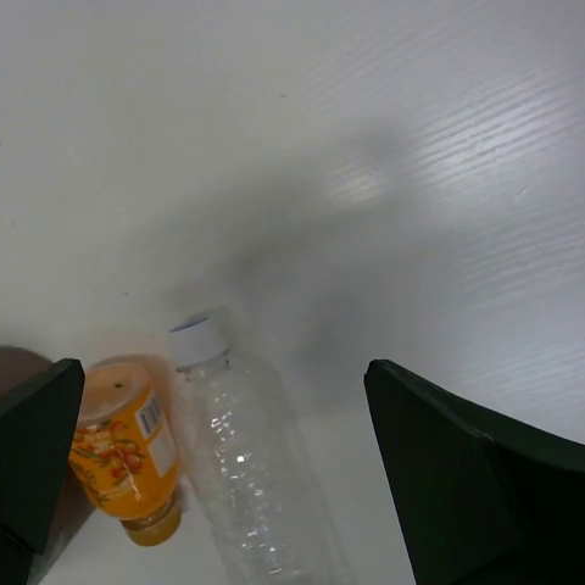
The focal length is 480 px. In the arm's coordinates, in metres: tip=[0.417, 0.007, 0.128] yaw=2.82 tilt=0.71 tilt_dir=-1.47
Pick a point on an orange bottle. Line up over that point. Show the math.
Orange bottle: pixel (123, 460)
Spot straight below the gripper: (306, 283)
Gap right in the image ≈ -0.090 m
Gap up in the image ≈ -0.095 m
Image right, in the arm's axes = (cos(yaw), sin(yaw)) = (cos(2.82), sin(2.82)) = (-0.949, 0.316)
Image up, in the arm's axes = (-sin(yaw), cos(yaw)) = (-0.316, -0.949)
Move = gap right × image right + gap up × image up = -0.090 × (-0.949, 0.316) + (-0.095) × (-0.316, -0.949) = (0.115, 0.062) m
Target = tip + move = (0.417, 0.007) + (0.115, 0.062) = (0.532, 0.069) m
Distance to move = √(0.115² + 0.062²) = 0.131 m
Lined up before moving (within 0.02 m)? 0.131 ≥ 0.02, so no
